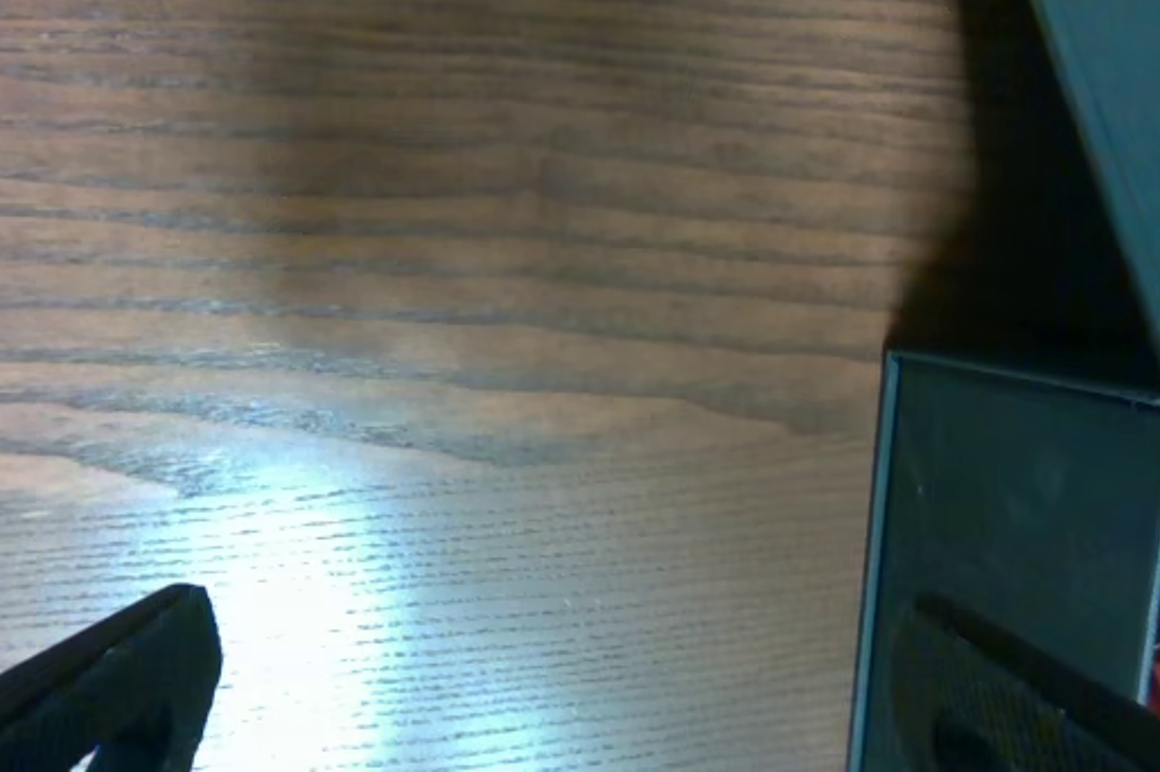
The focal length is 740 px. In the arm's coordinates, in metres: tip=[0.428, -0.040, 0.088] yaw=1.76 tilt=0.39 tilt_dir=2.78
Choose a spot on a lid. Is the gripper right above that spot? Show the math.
Lid: pixel (1152, 19)
Where the gripper would land: (465, 451)
Error right in the image ≈ 0.146 m
Error up in the image ≈ 0.102 m
Image right, in the arm's axes = (cos(yaw), sin(yaw)) = (cos(1.76), sin(1.76)) = (-0.188, 0.982)
Image up, in the arm's axes = (-sin(yaw), cos(yaw)) = (-0.982, -0.188)
Move = error right · image right + error up · image up = 0.146 · (-0.188, 0.982) + 0.102 · (-0.982, -0.188) = (-0.128, 0.124) m
Target = tip + move = (0.428, -0.040) + (-0.128, 0.124) = (0.300, 0.084) m
Length of the move = √((-0.128)² + 0.124²) = 0.178 m
Lined up (within 0.02 m)? 0.178 ≥ 0.02, so no
